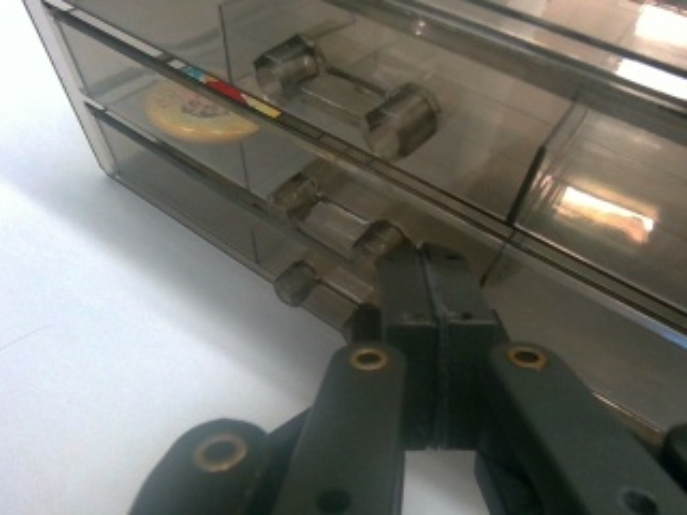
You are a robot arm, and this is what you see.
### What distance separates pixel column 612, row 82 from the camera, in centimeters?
6.0 centimeters

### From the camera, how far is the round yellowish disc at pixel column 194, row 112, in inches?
5.1 inches

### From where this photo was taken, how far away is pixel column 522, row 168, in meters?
0.078 meters

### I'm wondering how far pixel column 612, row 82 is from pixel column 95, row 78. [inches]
5.8 inches

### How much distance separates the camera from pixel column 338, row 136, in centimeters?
9.9 centimeters

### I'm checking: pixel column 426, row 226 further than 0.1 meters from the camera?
nope

